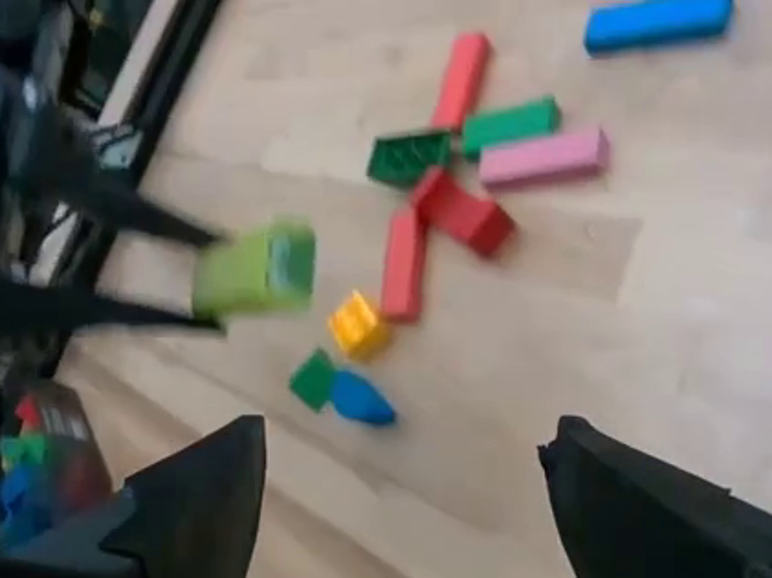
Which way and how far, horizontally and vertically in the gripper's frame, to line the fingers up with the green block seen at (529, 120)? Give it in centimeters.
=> right by 9.7 centimeters / up by 5.1 centimeters
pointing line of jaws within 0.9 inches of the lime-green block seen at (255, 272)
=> no
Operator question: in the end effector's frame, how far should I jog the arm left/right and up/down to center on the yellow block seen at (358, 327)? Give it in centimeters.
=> left by 1.0 centimeters / down by 8.0 centimeters
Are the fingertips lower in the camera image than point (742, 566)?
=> no
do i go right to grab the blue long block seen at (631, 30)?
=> yes
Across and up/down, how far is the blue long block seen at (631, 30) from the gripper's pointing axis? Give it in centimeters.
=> right by 15.1 centimeters / up by 10.2 centimeters
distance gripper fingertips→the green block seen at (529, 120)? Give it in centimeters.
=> around 32.1 centimeters
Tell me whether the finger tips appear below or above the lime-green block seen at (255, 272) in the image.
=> below
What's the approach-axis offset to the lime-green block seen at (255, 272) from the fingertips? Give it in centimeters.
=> around 7.2 centimeters
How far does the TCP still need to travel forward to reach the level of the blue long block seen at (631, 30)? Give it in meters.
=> around 0.292 meters
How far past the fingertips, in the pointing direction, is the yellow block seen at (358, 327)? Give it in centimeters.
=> around 28.0 centimeters
